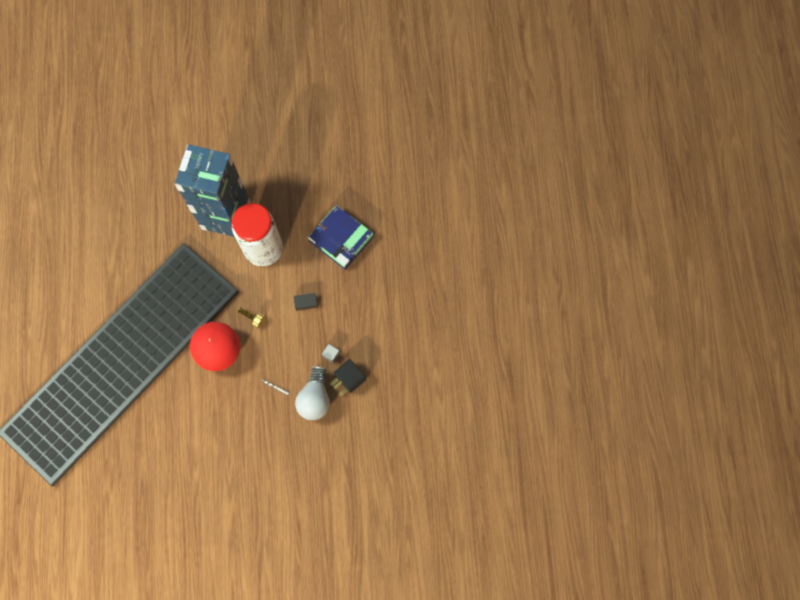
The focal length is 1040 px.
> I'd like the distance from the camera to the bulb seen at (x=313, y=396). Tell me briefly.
Roughly 5.4 ft from the viewpoint.
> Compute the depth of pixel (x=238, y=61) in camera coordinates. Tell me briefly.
Maybe 6.2 ft.
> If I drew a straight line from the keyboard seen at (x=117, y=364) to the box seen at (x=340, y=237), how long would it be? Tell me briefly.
~1.4 ft
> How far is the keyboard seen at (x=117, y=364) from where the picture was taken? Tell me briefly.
5.6 ft from the camera.
